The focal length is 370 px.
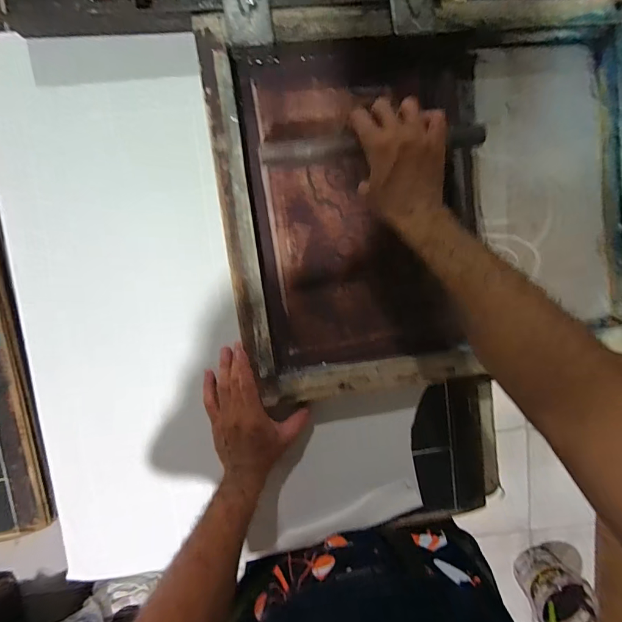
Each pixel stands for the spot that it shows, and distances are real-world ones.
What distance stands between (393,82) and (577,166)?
0.949 feet

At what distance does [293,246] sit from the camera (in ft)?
1.64

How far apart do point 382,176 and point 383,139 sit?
35 millimetres

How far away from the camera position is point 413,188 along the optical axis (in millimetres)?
374

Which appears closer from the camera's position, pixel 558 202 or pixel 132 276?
pixel 558 202

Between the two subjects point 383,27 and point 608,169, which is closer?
point 383,27

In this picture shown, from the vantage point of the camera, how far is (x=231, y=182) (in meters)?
0.46

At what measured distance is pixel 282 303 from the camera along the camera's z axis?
0.51 meters

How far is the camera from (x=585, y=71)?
0.50 metres

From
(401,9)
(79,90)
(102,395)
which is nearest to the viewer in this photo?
(401,9)

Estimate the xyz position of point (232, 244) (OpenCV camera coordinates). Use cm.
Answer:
(-9.6, -8.0, 46.3)

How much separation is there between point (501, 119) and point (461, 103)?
6.0 cm

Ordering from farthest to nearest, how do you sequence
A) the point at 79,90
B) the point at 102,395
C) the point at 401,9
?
the point at 102,395, the point at 79,90, the point at 401,9

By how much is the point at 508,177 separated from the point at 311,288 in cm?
31.4

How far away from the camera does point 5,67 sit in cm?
46.3

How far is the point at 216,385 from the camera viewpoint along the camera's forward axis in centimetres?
49.4

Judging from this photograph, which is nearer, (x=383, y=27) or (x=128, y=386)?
(x=383, y=27)

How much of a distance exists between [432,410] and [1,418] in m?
0.72

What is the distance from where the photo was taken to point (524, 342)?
0.936 ft

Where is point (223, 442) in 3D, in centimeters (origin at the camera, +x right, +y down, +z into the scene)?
(-11.3, 17.2, 48.3)

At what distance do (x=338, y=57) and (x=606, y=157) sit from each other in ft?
1.28

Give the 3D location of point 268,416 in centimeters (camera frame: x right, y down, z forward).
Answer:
(-5.4, 13.6, 47.6)

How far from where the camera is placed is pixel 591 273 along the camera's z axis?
53.5 centimetres
